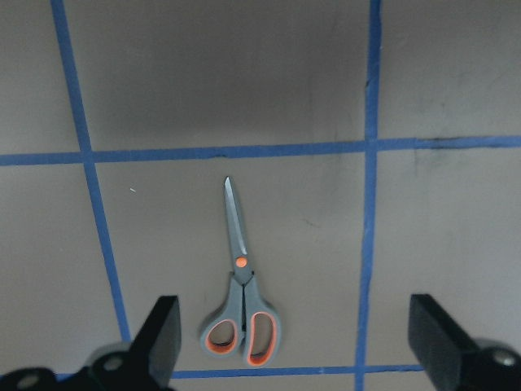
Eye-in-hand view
* **fingertip plane to the scissors at 245,305:** 19.1 cm.
* **required lateral move for the scissors at 245,305:** Left.
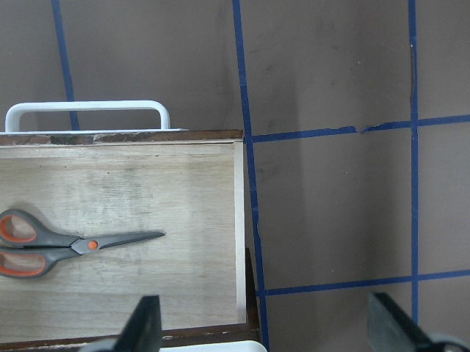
* **fingertip plane to the scissors at 40,247:** 21.2 cm.
* **required lateral move for the scissors at 40,247:** Left.
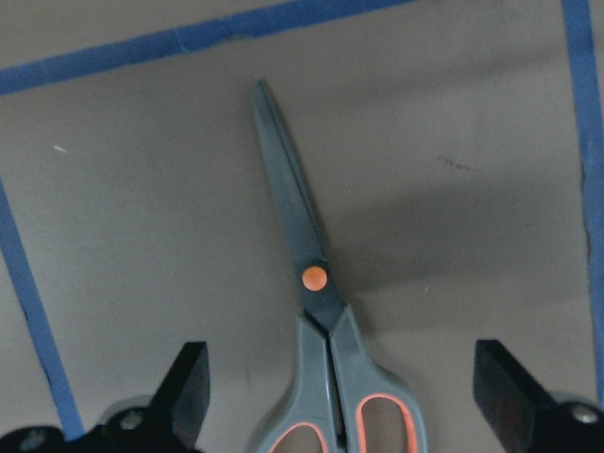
* **fingertip plane to the scissors at 338,377:** 2.4 cm.
